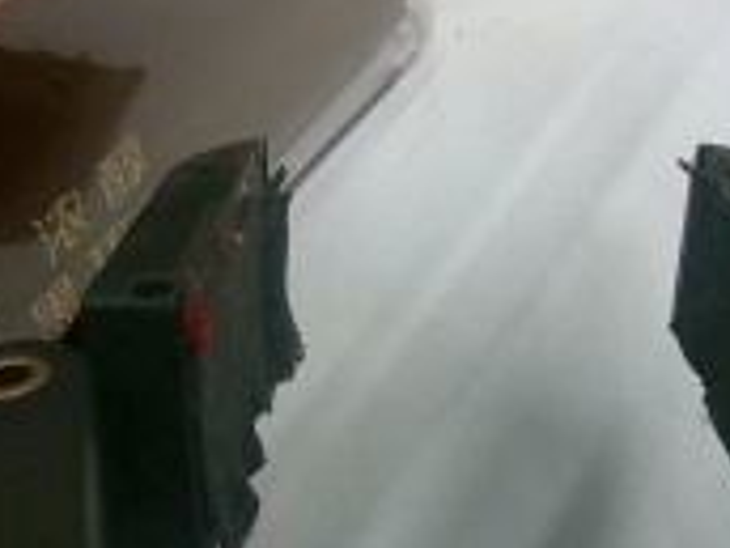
Q: Which one is closer to the lens, the spot at (575, 116) or the spot at (328, 448), in this image? Tell me briefly.
A: The spot at (328, 448), it seems.
Q: Tell me which of the spot at (36, 307) and the spot at (273, 448) is more distant from the lens. Tell me briefly.
A: the spot at (273, 448)
Q: Camera-to-spot at (647, 511) range? Give it in centimetres. Tell me briefly.
A: 11.8 cm.
Q: Where along the depth axis is the spot at (613, 278), counting from the camera? Give it in centimetres. Tell me briefly.
A: 13.6 cm from the camera.
